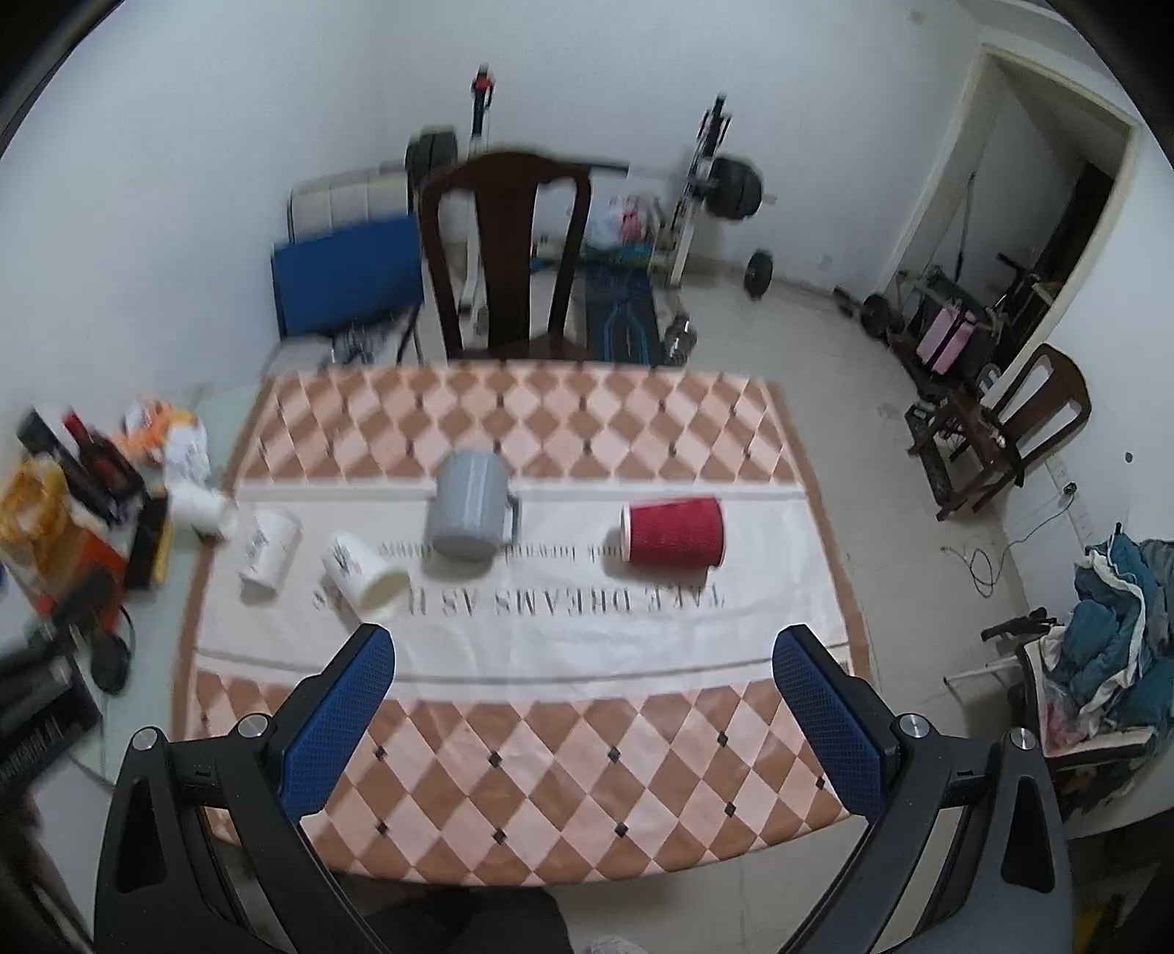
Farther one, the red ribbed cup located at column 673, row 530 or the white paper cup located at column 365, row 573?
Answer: The red ribbed cup is more distant.
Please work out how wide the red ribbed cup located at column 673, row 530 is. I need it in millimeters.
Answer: The red ribbed cup located at column 673, row 530: about 114 millimeters.
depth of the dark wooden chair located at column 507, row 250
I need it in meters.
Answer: About 0.991 meters from the camera.
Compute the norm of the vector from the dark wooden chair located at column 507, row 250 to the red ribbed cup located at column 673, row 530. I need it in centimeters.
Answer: Approximately 87.3 centimeters.
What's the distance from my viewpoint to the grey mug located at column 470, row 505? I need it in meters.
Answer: Estimated at 0.461 meters.
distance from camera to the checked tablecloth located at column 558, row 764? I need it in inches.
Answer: The depth is 15.7 inches.
